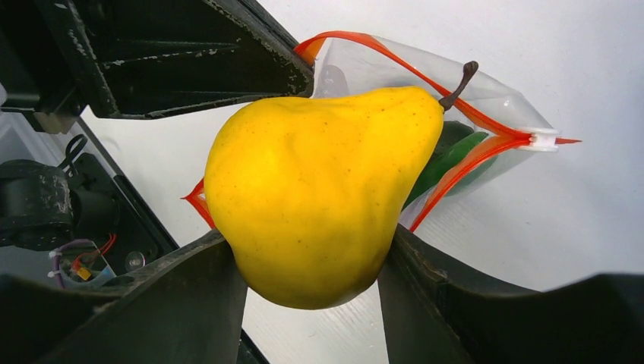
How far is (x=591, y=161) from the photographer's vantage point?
0.32 metres

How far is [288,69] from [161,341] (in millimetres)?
105

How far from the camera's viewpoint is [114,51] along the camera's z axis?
0.12 m

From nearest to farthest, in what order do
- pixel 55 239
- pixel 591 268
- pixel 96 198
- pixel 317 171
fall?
pixel 317 171
pixel 591 268
pixel 55 239
pixel 96 198

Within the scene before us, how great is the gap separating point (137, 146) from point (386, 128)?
0.45 meters

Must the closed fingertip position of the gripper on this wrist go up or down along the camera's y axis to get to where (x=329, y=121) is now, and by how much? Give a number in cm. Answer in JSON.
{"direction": "up", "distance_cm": 3.6}

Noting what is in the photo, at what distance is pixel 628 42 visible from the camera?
324mm

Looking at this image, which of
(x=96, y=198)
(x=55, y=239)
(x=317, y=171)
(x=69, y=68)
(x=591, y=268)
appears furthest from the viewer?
(x=96, y=198)

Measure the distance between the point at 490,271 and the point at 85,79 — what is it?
0.35m

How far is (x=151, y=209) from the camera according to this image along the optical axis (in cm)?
43.5

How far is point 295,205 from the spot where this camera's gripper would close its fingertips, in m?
0.06

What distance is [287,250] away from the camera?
92 millimetres

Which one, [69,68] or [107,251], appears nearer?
[69,68]

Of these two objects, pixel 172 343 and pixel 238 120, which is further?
pixel 238 120

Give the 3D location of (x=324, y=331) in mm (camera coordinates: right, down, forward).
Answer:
(6, 165, 356)

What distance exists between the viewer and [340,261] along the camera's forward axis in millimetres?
95

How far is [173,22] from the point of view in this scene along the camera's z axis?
0.11 metres

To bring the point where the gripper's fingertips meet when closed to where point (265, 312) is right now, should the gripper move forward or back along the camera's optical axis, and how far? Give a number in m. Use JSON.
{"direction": "forward", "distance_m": 0.227}

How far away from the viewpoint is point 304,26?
0.42 m

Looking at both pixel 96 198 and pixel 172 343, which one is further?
pixel 96 198

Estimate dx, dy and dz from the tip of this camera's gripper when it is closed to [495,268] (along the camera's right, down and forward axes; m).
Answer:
(0.178, 0.069, 0.174)

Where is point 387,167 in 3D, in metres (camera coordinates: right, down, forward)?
(0.021, -0.004, 0.101)

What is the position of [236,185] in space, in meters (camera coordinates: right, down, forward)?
(-0.023, 0.001, 0.090)

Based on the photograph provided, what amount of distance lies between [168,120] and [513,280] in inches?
17.97

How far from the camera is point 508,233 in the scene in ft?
1.07

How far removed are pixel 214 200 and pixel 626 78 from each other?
0.42 meters
